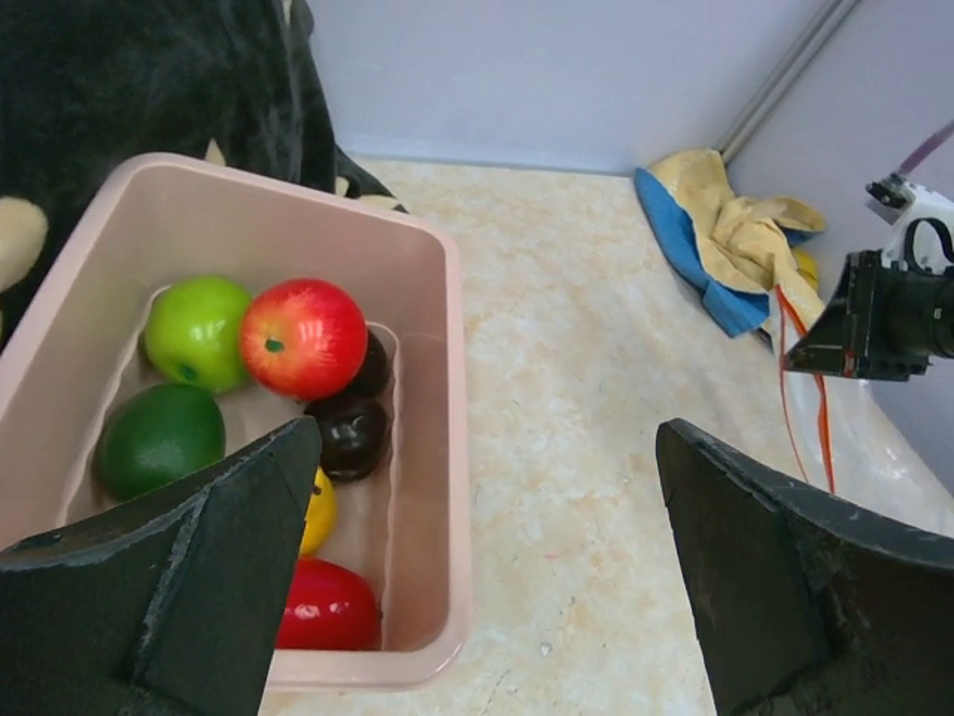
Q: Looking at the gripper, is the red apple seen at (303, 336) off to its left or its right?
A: Pretty sure it's left.
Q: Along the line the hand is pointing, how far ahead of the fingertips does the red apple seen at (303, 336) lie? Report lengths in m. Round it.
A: 0.15 m along the approach axis.
